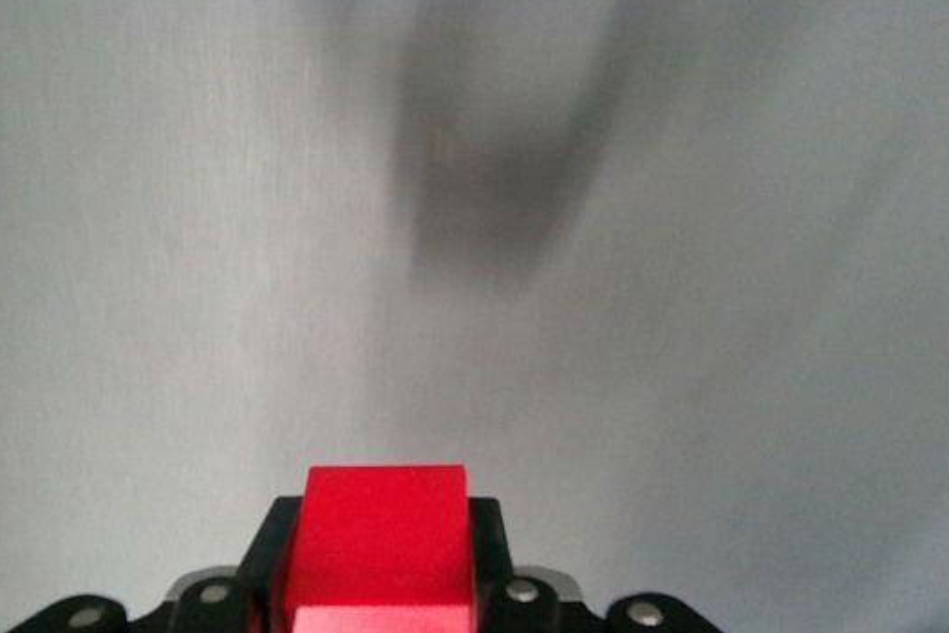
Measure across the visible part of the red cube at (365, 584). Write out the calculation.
True size ≈ 3.5 cm
Opposite edges: (284, 584), (476, 584)
Apparent size = 476 - 284 = 192 px
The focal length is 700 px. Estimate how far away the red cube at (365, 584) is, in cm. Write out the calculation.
Distance from the camera = focal length × true size / apparent size = 700 × 3.5 / 192 = 12.8 cm
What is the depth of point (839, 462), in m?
0.257
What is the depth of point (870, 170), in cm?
19.4
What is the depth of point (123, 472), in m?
0.258
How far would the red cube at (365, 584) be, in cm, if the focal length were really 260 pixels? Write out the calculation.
Distance from the camera = focal length × true size / apparent size = 260 × 3.5 / 192 = 4.7 cm
